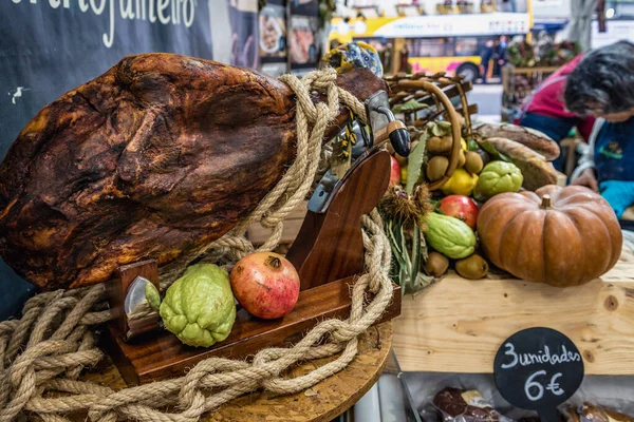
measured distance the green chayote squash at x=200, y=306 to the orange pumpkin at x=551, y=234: 22.9in
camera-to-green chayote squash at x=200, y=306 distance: 29.8in
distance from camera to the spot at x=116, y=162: 30.0in
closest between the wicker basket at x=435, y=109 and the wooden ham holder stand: The wooden ham holder stand
